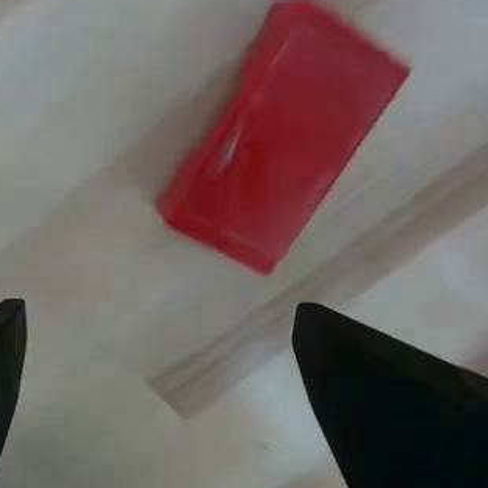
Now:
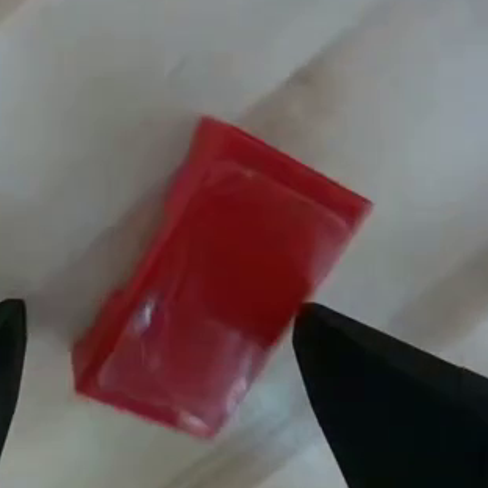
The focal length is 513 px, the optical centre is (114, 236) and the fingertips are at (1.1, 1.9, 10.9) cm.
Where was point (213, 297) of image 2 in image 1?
[280, 143]
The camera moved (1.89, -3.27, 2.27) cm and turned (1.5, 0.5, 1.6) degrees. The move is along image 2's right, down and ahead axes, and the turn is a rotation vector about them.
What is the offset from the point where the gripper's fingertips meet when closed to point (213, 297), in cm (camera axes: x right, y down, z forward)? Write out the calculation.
Same point in image 1: (280, 143)
Lens distortion: small
Without the rotation = (280, 143) rotated by (-1.5, -0.5, -1.6) degrees = (272, 153)
Shift in y = 153 - 297 = -144 px
Pixels from centre = 153 - 236 = -83 px
Depth = (focal length · move down - pixels from centre · move ahead) / shift = (513 · (-3.27) - (-83) · 2.27) / (-144) = (-1677.51 - (-188.41)) / (-144) = -1489.1 / (-144) = 10.3 cm
Right of the camera = (x - centre x) · depth / focal length = (213 - 114) · 10.3 / 513 = 2.0 cm
Down from the camera = (y - centre y) · depth / focal length = (297 - 236) · 10.3 / 513 = 1.2 cm
From the fingertips = (right, down, depth) - fingertips = (2.0, 1.2, 10.3) - (1.1, 1.9, 10.9) = (0.9, -0.7, -0.6) cm
Is that point where the fingertips would close? yes
